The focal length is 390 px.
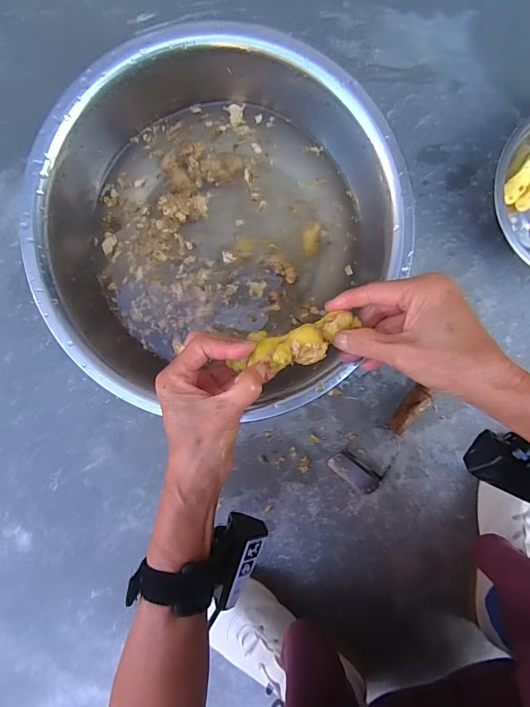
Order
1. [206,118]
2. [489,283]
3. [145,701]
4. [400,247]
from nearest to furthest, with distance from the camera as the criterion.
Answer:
[145,701]
[400,247]
[206,118]
[489,283]

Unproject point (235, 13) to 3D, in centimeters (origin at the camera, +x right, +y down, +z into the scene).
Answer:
(-3.0, -35.1, 40.5)

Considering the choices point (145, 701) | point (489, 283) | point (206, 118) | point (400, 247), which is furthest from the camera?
point (489, 283)

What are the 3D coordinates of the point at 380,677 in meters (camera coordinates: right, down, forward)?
(0.135, 0.377, 0.456)

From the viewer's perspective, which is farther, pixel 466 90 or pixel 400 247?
pixel 466 90

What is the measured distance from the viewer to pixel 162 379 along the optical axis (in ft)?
0.948

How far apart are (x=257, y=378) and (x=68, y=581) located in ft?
1.213

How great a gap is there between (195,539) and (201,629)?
0.069 metres

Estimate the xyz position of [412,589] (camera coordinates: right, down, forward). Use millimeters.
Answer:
(172, 275, 458)

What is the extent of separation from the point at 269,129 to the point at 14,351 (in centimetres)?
35.5

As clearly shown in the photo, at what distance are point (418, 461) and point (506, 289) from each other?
0.213m

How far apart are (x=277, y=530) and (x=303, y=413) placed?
0.139 meters

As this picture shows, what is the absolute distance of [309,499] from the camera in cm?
44.8

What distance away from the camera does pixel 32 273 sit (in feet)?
1.077

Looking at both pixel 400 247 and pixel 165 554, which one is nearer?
pixel 165 554

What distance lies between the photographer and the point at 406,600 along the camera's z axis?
460mm

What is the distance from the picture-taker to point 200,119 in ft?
1.249

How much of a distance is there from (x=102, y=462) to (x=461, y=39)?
1.941ft

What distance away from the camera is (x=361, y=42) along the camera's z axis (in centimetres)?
40.9

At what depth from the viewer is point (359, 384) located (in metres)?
0.439

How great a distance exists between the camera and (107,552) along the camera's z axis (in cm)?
44.8

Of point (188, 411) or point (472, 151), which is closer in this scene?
point (188, 411)

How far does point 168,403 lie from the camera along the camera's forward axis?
285 mm
